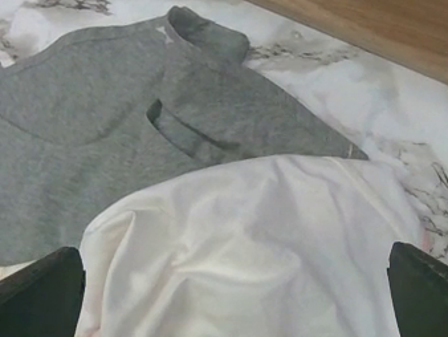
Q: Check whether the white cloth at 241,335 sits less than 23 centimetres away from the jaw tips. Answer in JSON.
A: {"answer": true}
